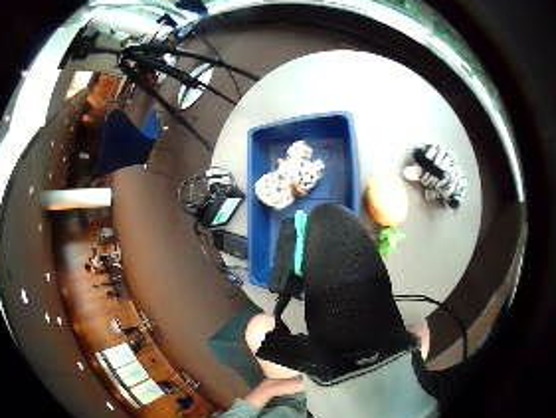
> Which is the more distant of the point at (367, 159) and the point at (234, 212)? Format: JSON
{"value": "point at (234, 212)"}
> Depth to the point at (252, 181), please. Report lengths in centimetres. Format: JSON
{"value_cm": 37.2}
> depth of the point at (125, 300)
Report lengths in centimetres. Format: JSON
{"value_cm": 230.8}
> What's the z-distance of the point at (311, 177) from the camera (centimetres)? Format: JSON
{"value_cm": 37.0}
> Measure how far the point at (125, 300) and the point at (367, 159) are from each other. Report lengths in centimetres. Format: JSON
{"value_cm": 513.7}
